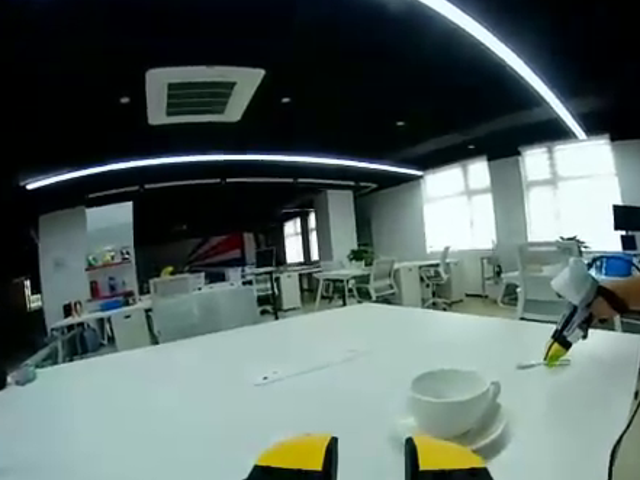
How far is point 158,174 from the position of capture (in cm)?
437.5

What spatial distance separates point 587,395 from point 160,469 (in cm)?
62.9

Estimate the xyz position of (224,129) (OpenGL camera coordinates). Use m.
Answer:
(-1.144, 1.331, -3.349)

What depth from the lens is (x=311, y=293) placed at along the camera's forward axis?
5.923 metres

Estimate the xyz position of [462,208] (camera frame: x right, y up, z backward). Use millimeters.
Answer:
(2587, 670, -5235)

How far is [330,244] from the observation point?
6050 mm

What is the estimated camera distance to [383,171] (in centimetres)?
574.9

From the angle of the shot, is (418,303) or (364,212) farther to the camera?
(364,212)

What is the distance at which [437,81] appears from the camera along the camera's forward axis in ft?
8.779

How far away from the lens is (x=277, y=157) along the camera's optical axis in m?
4.329

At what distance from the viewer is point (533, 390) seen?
35.3 centimetres

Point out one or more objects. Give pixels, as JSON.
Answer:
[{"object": "cup", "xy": [453, 400]}]

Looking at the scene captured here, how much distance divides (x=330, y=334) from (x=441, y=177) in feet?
17.909

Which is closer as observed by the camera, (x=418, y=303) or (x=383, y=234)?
(x=418, y=303)

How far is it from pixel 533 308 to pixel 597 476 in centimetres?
185.2

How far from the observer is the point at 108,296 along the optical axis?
3.211 metres

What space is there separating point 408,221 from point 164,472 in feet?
20.663

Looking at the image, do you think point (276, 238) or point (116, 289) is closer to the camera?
point (116, 289)
